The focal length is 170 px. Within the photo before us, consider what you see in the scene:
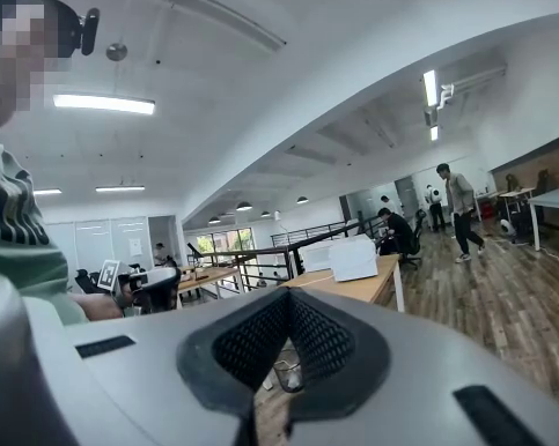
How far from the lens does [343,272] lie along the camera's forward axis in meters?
1.164

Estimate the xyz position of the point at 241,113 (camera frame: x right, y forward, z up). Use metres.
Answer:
(-0.633, 2.459, 1.729)

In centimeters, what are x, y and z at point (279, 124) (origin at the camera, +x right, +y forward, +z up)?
(-1.1, 182.4, 113.4)

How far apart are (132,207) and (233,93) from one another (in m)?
4.569

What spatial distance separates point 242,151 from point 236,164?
0.772ft

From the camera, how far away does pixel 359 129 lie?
4.478 meters

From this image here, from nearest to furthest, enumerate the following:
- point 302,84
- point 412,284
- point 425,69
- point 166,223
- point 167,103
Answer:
point 425,69, point 302,84, point 412,284, point 167,103, point 166,223

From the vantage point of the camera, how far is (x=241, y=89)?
2.376 m

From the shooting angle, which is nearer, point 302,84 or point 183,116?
point 302,84

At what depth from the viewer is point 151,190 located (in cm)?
491.6

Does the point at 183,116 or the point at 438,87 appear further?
the point at 183,116

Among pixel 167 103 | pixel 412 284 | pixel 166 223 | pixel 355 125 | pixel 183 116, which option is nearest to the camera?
pixel 412 284

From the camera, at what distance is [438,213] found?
168.41 inches

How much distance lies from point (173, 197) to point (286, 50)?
17.838 ft

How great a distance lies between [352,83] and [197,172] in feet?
13.684

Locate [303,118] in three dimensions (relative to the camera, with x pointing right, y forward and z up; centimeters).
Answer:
(23.5, 155.7, 104.7)

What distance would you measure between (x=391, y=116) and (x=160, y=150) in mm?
6202

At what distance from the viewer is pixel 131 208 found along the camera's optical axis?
4.514 m

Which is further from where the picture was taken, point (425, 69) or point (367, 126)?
point (367, 126)

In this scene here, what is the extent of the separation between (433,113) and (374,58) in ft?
9.708

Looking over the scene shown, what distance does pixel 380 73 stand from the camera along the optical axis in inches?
37.20

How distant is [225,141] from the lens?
116.12 inches

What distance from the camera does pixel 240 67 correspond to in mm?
2072
